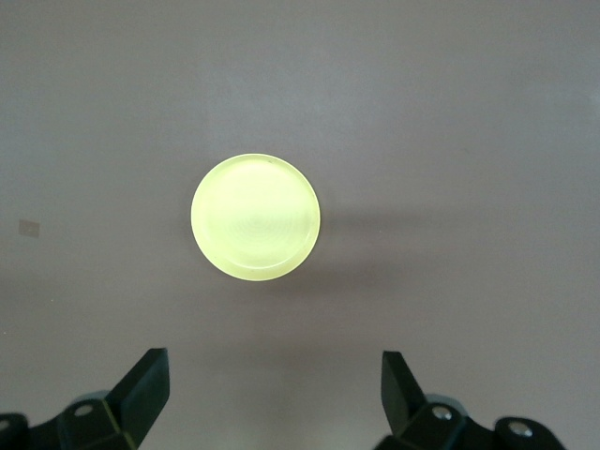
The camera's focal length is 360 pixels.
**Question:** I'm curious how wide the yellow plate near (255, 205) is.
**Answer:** 18.8 centimetres

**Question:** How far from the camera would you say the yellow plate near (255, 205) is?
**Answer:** 53.7 centimetres

